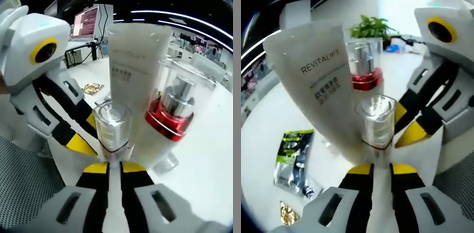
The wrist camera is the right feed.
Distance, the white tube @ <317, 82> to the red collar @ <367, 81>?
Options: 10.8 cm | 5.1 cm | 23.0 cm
5.1 cm
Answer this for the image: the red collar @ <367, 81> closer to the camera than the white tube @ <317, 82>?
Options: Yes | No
No
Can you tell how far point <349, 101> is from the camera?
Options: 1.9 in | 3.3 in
3.3 in
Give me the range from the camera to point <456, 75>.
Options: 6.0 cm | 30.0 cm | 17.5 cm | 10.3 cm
6.0 cm
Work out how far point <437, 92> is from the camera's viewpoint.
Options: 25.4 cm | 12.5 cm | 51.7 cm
25.4 cm
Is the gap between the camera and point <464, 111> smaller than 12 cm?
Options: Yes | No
Yes
